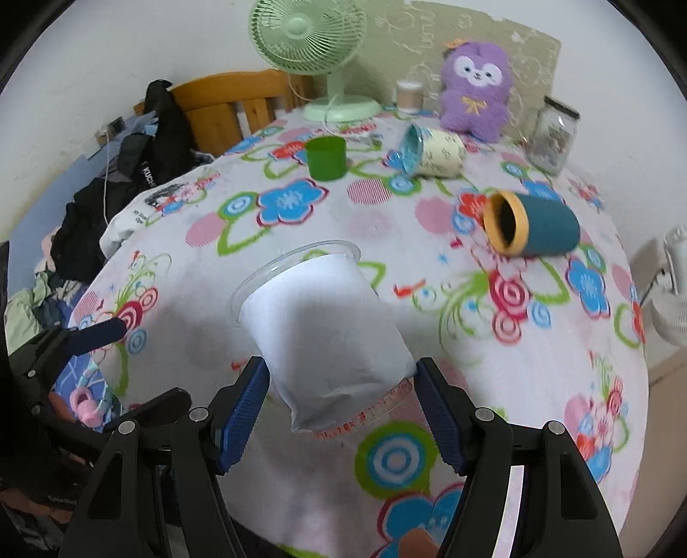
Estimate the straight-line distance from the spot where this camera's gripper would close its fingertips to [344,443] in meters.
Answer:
0.07

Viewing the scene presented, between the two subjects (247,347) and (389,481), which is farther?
(247,347)

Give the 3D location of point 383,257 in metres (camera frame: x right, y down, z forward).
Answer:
(0.038, -0.033, 0.235)

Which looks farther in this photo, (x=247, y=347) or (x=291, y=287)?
(x=247, y=347)

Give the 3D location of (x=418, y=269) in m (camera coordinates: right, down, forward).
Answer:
(0.068, -0.022, 0.226)

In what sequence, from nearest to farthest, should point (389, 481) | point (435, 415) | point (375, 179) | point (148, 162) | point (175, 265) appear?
1. point (435, 415)
2. point (389, 481)
3. point (175, 265)
4. point (375, 179)
5. point (148, 162)

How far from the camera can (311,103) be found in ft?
1.58

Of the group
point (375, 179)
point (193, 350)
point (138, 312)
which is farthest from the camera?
point (375, 179)

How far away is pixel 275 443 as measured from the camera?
0.503ft

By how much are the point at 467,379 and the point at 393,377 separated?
0.11 meters

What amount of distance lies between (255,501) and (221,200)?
0.34 meters

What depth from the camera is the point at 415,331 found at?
7.63 inches

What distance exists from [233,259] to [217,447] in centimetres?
21.4

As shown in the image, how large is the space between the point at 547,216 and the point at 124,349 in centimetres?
43.7

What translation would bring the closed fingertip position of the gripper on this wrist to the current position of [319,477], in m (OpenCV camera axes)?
(-0.015, 0.081, 0.011)

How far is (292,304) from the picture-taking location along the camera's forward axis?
0.326ft

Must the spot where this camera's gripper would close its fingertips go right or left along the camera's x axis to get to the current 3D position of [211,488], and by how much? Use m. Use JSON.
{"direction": "left", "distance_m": 0.032}

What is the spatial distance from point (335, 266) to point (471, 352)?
0.447 feet

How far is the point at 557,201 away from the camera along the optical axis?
0.675 ft

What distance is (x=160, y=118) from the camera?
0.57 meters

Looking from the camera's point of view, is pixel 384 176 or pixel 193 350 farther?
pixel 384 176

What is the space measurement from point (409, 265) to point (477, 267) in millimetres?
66

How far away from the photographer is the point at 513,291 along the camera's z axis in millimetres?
206

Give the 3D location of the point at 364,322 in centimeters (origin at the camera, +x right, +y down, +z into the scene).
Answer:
(0.9, 1.1, 9.9)

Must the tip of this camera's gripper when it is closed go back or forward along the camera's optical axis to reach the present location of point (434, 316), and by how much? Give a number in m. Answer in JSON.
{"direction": "forward", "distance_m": 0.070}

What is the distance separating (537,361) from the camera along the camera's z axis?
0.550 feet

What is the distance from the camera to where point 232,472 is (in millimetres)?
140
